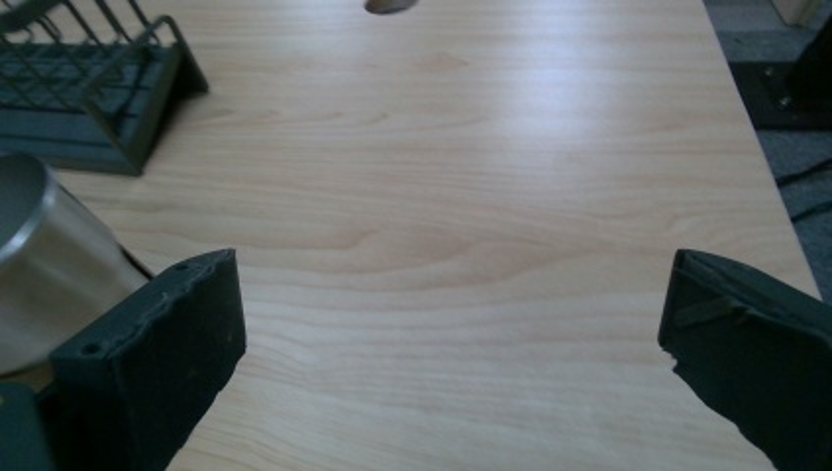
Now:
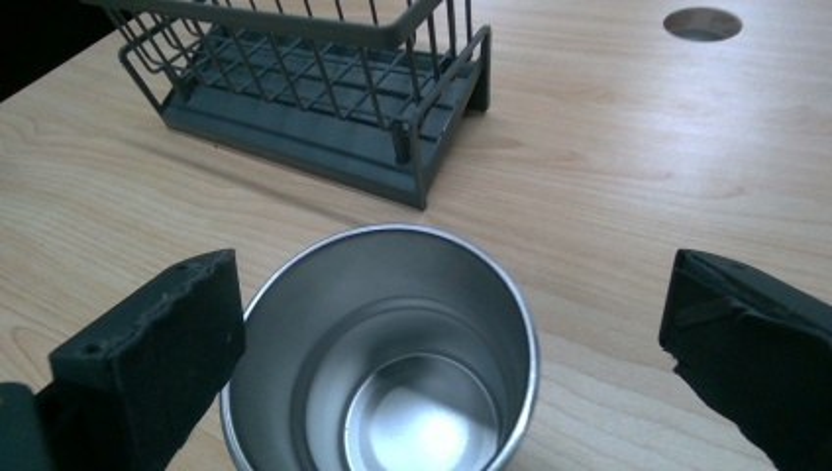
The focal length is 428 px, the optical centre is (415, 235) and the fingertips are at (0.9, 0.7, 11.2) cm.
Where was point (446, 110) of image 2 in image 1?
[146, 91]
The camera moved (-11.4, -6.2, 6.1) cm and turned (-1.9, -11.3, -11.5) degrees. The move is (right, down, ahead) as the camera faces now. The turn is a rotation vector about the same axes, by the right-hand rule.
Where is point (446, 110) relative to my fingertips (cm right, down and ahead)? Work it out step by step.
In image 1: (146, 91)
Lens distortion: small
Corrected for the turn = (146, 91) rotated by (1.9, 11.3, 11.5) degrees = (280, 50)
Disparity in x = 280 − 446 = -166 px
Pixels from centre = 280 − 415 = -135 px
Depth = (focal length × move right − pixels from centre × move ahead) / disparity = (428 × (-11.4) − (-135) × 6.1) / (-166) = (-4879.2 − (-823.5)) / (-166) = -4055.7 / (-166) = 24.4 cm
Right of the camera = (x − centre x) × depth / focal length = (446 − 415) × 24.4 / 428 = 1.8 cm
Down from the camera = (y − centre y) × depth / focal length = (110 − 235) × 24.4 / 428 = -7.1 cm
Offset = (right, down, depth) − fingertips = (1.8, -7.1, 24.4) − (0.9, 0.7, 11.2) = (0.9, -7.8, 13.2) cm
Between the fingers? no
